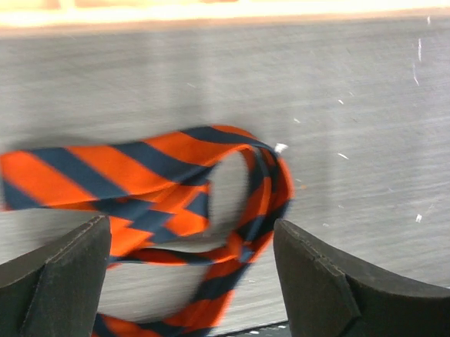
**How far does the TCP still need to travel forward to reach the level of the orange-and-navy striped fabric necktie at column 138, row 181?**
Roughly 8.4 centimetres ahead of the tips.

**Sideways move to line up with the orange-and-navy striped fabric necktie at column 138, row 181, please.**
Looks like 4.2 centimetres left.

